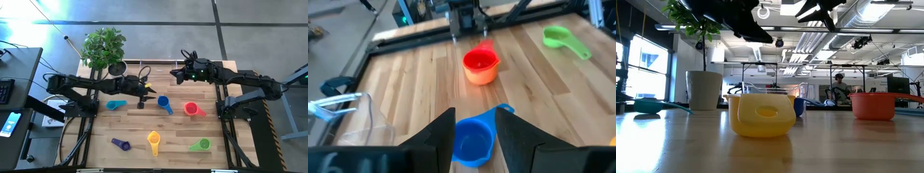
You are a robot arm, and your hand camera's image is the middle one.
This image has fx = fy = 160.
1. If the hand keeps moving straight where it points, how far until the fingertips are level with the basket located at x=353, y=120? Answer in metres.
0.236 metres in the pointing direction.
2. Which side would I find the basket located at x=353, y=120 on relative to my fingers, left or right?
Easy: left.
